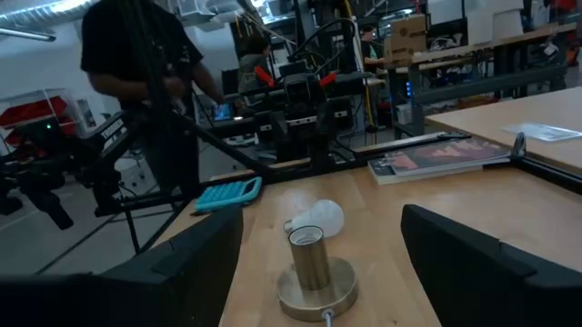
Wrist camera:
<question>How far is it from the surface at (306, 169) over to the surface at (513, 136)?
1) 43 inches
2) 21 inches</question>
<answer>2)</answer>
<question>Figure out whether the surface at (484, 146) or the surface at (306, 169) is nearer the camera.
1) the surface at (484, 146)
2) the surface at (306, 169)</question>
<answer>1)</answer>
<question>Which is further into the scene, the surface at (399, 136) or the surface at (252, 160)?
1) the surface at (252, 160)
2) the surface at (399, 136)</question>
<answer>2)</answer>
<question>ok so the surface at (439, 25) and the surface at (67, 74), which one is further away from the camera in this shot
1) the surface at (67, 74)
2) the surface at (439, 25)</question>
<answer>1)</answer>
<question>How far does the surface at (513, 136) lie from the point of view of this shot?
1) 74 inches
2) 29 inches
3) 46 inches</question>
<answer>2)</answer>
